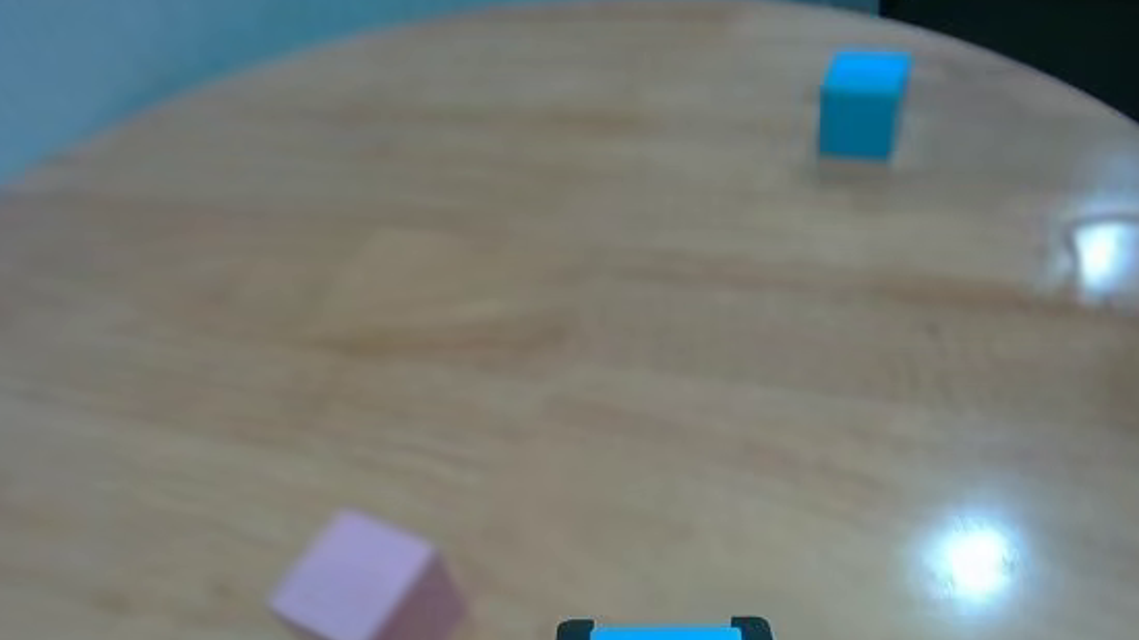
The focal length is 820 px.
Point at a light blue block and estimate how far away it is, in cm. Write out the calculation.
Location: (862, 90)
Edges: (861, 155), (867, 52)
Apparent size = sqrt((867 - 861)^2 + (155 - 52)^2) = 103 px
Physical size ≈ 4.0 cm
Distance = focal length * physical size / apparent size = 820 * 4.0 / 103 = 31.8 cm
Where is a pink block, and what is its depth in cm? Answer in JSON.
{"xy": [369, 597], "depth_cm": 18.7}
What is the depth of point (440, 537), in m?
0.234
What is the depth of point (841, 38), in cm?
40.3
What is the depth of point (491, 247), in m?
0.325
